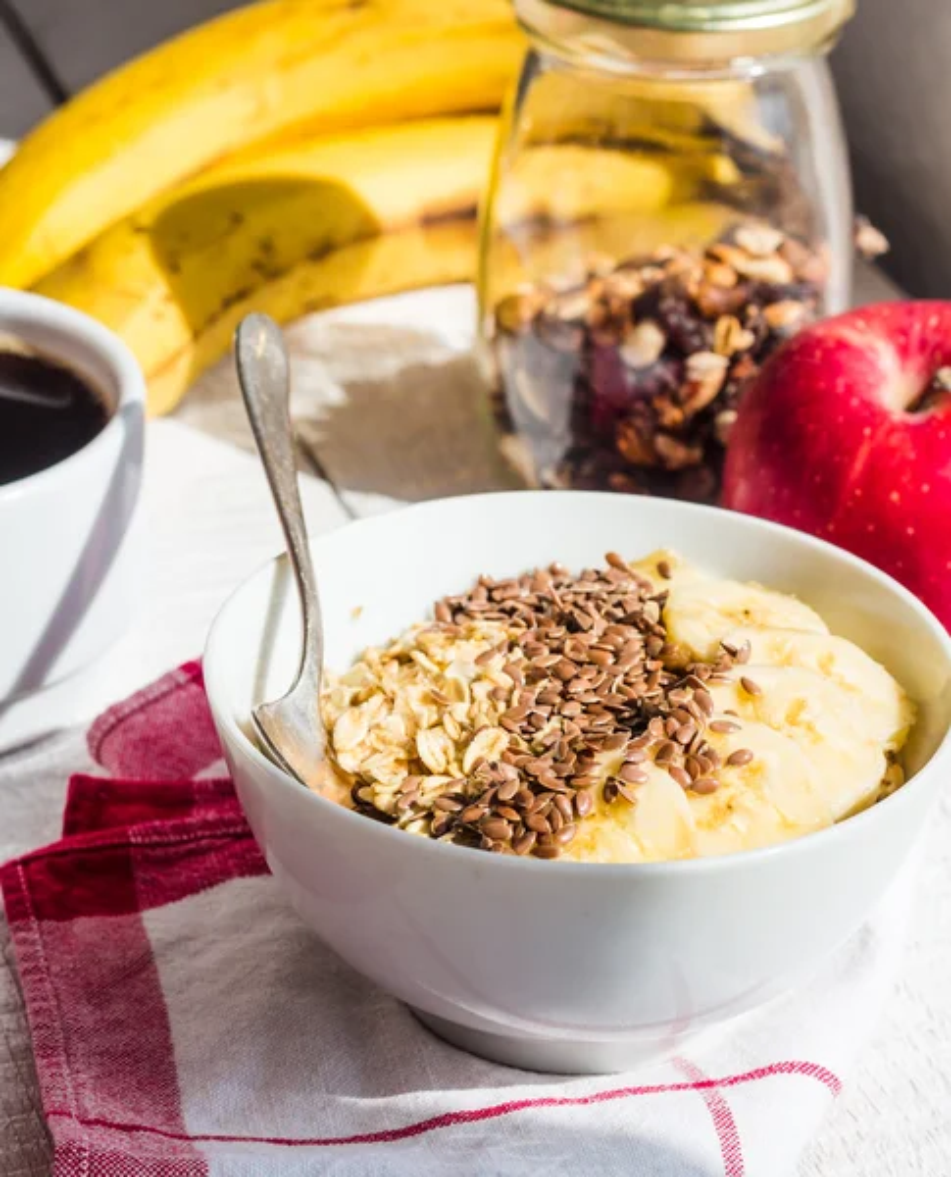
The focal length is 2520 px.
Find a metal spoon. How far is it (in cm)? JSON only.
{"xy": [275, 448], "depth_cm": 52.8}
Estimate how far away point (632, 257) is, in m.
0.62
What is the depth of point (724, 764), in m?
0.45
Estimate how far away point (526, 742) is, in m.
0.46
